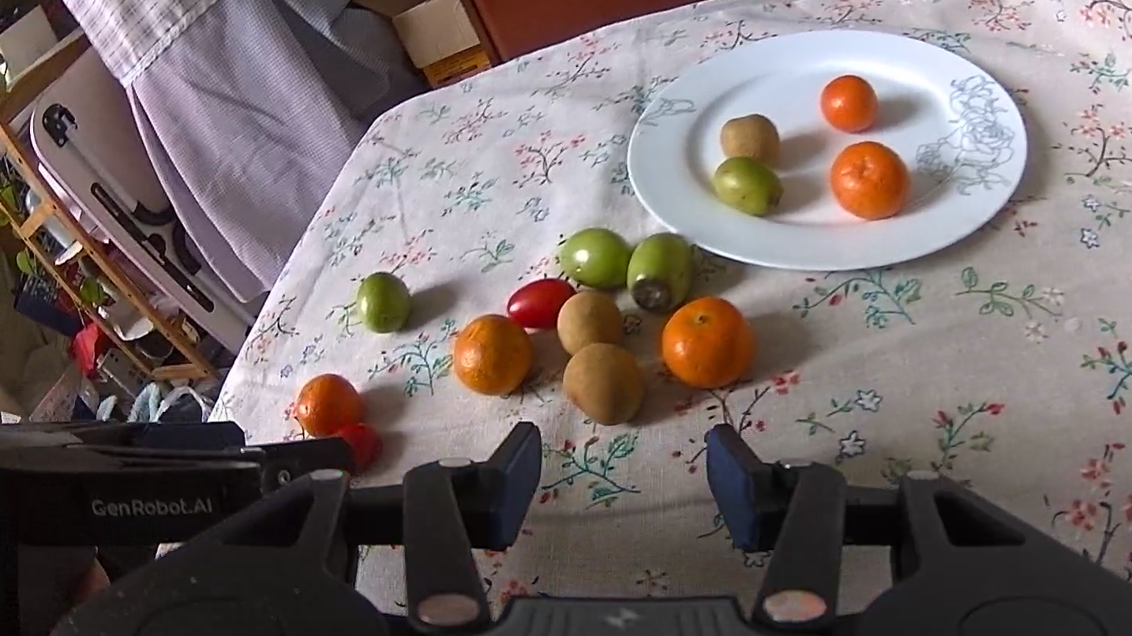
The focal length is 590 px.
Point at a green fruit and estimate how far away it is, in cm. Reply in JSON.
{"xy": [661, 268], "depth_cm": 22.9}
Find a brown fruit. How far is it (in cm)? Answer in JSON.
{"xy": [604, 386], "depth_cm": 20.1}
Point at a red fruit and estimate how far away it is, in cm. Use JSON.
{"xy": [534, 307], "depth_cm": 24.8}
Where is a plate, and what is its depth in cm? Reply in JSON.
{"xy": [946, 115], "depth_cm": 26.1}
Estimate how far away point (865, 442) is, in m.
0.17
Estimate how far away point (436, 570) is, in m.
0.06
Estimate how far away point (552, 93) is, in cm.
40.7
